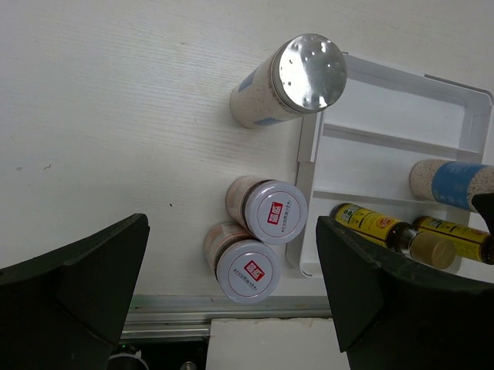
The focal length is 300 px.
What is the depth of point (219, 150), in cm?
36.2
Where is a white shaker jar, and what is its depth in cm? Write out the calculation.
Position in the image: (301, 80)
Edges: (270, 56), (305, 114)
Apparent size = √((305 - 270)² + (114 - 56)²) = 68 px
True size ≈ 5.2 cm
Depth = focal length · true size / apparent size = 300 · 5.2 / 68 = 22.9 cm
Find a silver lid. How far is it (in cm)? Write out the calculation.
Position in the image: (309, 65)
Edges: (309, 34), (309, 112)
Apparent size = 112 - 34 = 78 px
True size ≈ 5.6 cm
Depth = focal length · true size / apparent size = 300 · 5.6 / 78 = 21.5 cm
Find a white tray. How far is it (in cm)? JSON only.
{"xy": [395, 119], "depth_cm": 41.9}
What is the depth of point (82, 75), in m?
0.31
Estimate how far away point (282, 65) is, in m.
0.22
